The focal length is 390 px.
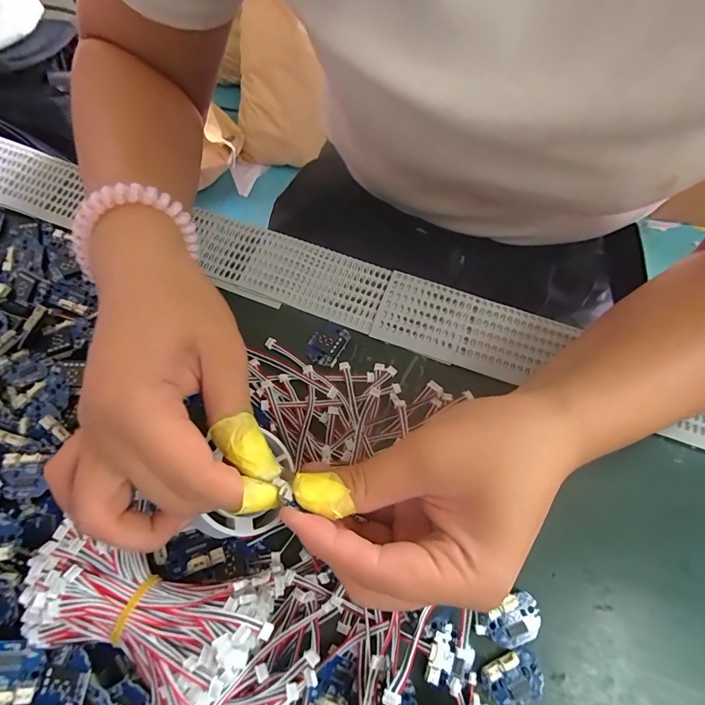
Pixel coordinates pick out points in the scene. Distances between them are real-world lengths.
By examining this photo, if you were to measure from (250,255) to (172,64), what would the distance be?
122 mm

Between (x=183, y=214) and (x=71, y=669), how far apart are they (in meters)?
0.21

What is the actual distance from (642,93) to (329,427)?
0.19 metres

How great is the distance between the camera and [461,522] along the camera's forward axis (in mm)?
140

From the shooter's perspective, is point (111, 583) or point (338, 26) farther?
point (338, 26)

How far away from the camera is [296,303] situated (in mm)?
263

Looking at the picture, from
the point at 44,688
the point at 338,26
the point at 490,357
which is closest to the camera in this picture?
the point at 44,688

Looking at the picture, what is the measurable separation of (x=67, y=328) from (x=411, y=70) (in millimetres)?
237

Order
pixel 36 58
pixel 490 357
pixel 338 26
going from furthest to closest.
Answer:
pixel 36 58, pixel 490 357, pixel 338 26

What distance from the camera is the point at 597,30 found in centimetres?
17.0

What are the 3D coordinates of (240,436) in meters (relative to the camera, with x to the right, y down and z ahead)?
(-0.045, 0.034, 0.151)

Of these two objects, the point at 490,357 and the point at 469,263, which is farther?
the point at 469,263

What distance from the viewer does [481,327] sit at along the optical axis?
264mm

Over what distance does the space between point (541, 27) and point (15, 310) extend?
0.980ft

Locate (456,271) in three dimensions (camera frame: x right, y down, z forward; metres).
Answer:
(0.082, -0.062, 0.340)

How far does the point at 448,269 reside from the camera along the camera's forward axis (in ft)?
1.13

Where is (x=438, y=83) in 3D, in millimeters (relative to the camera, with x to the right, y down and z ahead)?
(37, -120, 199)

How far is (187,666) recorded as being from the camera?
0.13 m

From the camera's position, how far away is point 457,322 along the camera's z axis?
265 mm

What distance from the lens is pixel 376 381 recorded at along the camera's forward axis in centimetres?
24.2

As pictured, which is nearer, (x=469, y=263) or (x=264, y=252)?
(x=264, y=252)

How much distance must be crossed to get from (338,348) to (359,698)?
181 millimetres

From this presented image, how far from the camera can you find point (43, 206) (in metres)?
0.28
